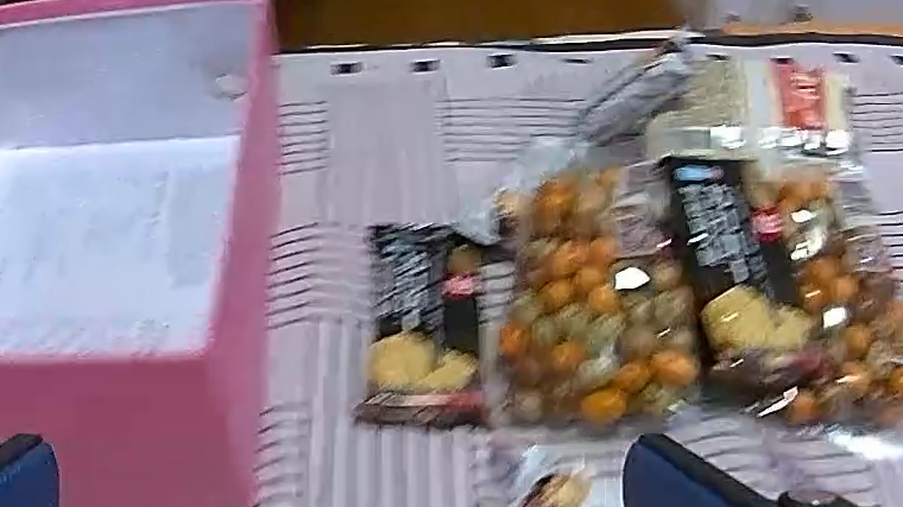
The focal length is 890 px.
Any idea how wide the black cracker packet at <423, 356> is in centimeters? 5.2
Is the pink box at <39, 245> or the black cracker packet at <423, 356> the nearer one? black cracker packet
